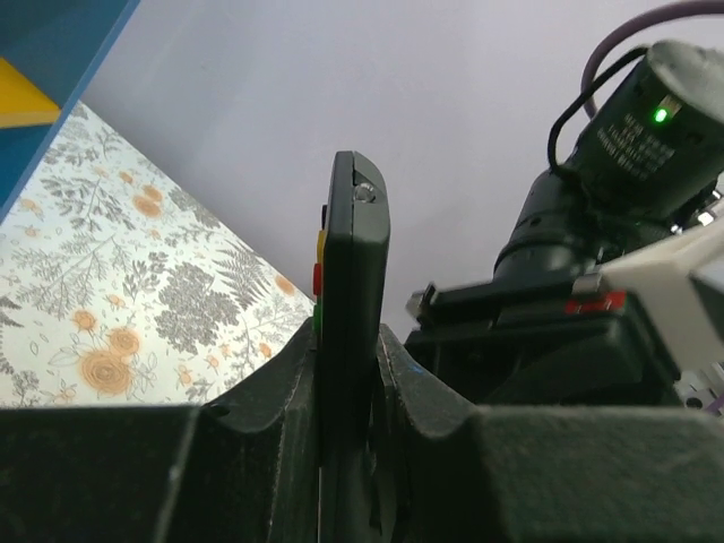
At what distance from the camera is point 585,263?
195mm

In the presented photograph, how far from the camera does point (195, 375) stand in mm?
451

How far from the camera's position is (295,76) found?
665mm

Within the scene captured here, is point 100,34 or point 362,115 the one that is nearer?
point 100,34

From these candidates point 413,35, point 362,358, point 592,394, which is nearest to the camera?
point 362,358

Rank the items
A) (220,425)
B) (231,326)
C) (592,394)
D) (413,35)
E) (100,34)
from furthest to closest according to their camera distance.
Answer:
(413,35)
(231,326)
(100,34)
(592,394)
(220,425)

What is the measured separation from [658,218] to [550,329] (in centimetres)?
9.5

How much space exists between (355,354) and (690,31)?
2.527 ft

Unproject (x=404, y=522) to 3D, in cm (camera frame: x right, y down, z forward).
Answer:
(0.7, 3.6, 6.4)

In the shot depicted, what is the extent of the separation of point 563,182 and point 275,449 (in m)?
0.227

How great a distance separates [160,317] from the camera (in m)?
0.470

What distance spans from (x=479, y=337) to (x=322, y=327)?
0.105m

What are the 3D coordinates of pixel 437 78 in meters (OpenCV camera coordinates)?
(0.125, -0.293, 0.656)

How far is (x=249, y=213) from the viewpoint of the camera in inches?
29.80

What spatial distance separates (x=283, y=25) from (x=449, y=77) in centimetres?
25.4

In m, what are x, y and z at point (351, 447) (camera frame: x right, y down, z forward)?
(0.000, 0.041, 0.107)

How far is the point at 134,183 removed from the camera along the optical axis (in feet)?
1.981

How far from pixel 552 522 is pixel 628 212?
211 millimetres

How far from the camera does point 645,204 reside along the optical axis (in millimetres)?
195

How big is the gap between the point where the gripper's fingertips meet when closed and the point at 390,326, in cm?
69.5

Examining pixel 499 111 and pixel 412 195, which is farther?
pixel 412 195

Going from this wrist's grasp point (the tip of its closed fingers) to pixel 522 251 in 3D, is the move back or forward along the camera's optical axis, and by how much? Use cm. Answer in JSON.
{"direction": "forward", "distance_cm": 6.1}

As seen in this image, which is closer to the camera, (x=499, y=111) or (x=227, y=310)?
(x=227, y=310)

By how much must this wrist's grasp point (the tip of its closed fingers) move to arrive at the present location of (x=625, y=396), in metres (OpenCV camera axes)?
(0.103, 0.027, 0.015)

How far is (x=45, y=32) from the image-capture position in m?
0.317

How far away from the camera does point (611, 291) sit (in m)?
0.157

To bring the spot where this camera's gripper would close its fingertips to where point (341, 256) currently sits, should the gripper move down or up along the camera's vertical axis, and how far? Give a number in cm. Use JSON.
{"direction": "up", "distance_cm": 2.2}
